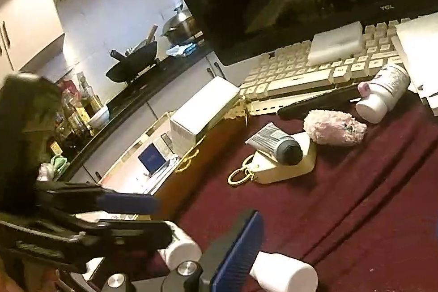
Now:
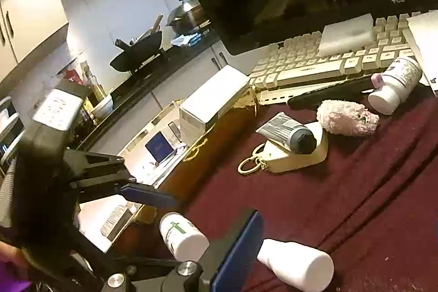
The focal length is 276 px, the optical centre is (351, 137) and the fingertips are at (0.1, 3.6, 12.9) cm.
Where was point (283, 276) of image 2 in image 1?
[268, 287]
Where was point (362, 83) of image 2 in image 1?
[350, 92]
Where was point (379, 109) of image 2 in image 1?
[367, 117]
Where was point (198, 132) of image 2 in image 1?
[189, 143]
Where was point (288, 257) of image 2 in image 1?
[274, 268]
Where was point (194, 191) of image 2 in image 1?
[184, 202]
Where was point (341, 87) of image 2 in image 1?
[329, 96]
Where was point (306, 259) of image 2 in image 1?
[290, 271]
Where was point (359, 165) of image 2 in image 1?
[346, 175]
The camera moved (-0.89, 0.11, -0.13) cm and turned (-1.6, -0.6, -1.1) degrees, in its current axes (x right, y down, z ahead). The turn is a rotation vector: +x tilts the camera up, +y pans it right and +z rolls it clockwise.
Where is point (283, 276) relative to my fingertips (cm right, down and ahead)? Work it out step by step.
Same point in image 1: (268, 287)
Lens distortion: too large to triangulate
Depth by eye ≈ 14.3 cm
Right of the camera ≈ -4.0 cm
Down from the camera ≈ 8.1 cm
Offset = (right, down, depth) - fingertips = (-4.0, 8.1, 14.3) - (0.1, 3.6, 12.9) = (-4.1, 4.5, 1.4) cm
Between the fingers? no
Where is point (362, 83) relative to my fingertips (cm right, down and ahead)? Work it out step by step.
Same point in image 1: (350, 92)
Lens distortion: small
Corrected for the turn = (350, 92) rotated by (1.6, 0.6, 1.1) degrees = (354, 84)
Shift in x = 354 - 362 = -8 px, too small to triangulate
Depth by eye ≈ 27.0 cm
Right of the camera = (x - centre x) × depth / focal length = (362 - 351) × 27.0 / 276 = 1.1 cm
Down from the camera = (y - centre y) × depth / focal length = (83 - 137) × 27.0 / 276 = -5.3 cm
Offset = (right, down, depth) - fingertips = (1.1, -5.3, 27.0) - (0.1, 3.6, 12.9) = (1.0, -8.9, 14.1) cm
Between the fingers? no
